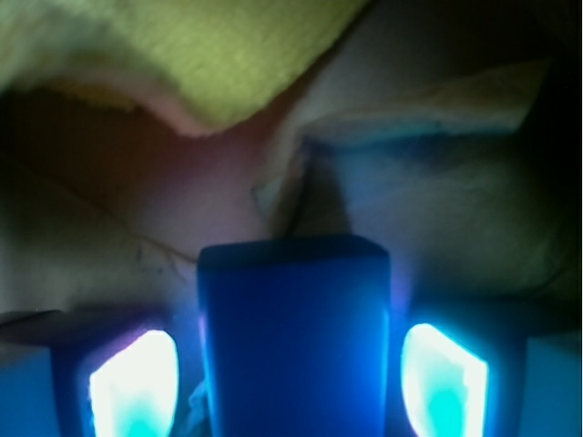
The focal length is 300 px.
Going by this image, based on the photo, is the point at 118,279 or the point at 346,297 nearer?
the point at 346,297

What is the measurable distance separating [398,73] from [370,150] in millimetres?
15

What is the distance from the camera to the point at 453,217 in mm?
58

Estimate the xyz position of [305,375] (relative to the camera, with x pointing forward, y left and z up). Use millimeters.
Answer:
(43, -4, -22)

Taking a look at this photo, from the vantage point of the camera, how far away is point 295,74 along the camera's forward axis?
2.11 inches

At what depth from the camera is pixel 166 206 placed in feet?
0.195

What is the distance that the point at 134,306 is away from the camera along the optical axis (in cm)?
6.4

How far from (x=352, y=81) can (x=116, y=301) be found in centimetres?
6.5

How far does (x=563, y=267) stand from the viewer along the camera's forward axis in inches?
2.31

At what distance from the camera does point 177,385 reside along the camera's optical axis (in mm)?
68

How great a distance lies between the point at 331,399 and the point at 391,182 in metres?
0.039

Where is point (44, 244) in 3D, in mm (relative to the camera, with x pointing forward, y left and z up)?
(61, 50, -5)

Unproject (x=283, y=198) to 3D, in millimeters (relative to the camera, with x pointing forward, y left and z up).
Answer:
(58, -1, 5)

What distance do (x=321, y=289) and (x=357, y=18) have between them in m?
0.048

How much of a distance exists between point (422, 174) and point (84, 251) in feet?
0.231

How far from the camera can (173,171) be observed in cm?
5.9

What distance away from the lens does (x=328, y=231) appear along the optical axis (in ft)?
0.194

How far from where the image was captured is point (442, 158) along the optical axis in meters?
0.056

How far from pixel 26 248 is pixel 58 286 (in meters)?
0.011
